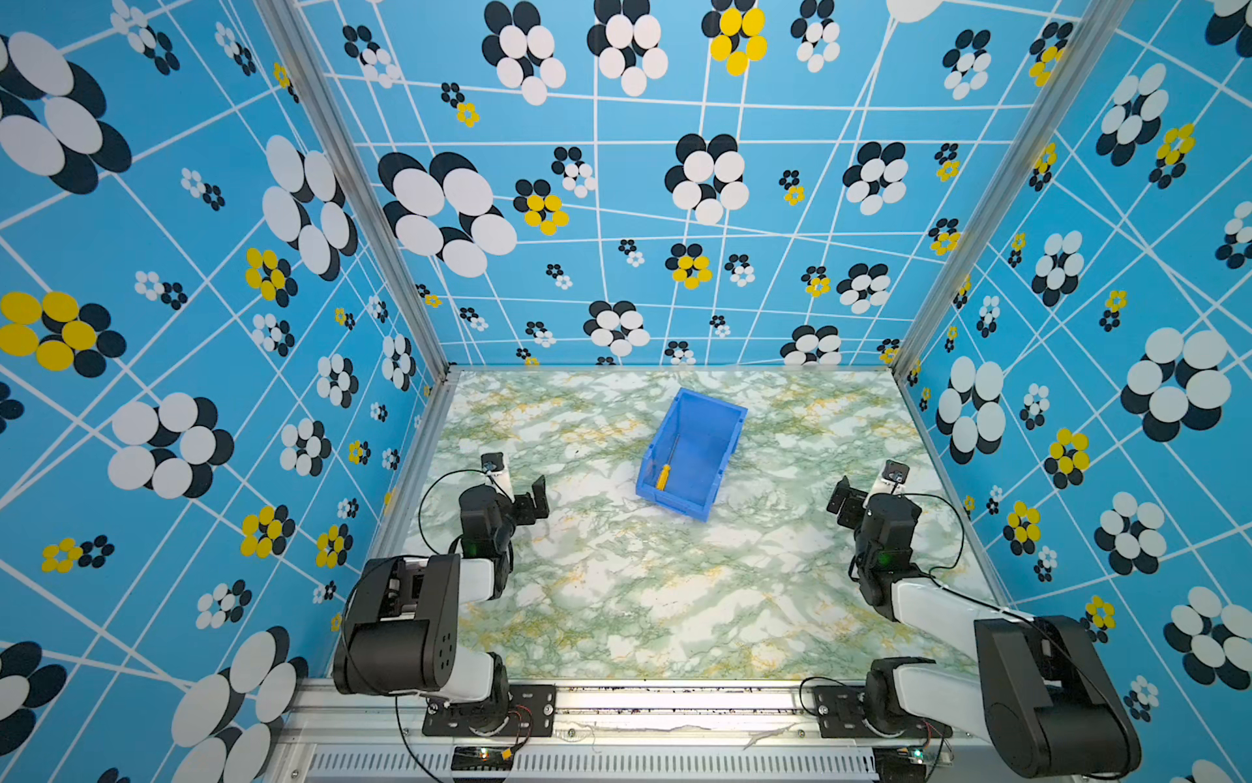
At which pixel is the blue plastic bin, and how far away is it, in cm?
(697, 436), 108.4 cm
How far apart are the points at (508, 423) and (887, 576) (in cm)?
82.2
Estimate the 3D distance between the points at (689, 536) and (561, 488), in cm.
28.4
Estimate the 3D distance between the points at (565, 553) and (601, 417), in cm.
33.7
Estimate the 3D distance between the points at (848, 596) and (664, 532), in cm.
35.0
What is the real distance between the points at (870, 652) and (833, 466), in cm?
37.3
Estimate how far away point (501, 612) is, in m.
0.852
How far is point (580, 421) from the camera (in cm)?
112.7
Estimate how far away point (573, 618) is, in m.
0.846
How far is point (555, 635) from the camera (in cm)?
82.5
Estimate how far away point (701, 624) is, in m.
0.838
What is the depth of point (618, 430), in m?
1.102
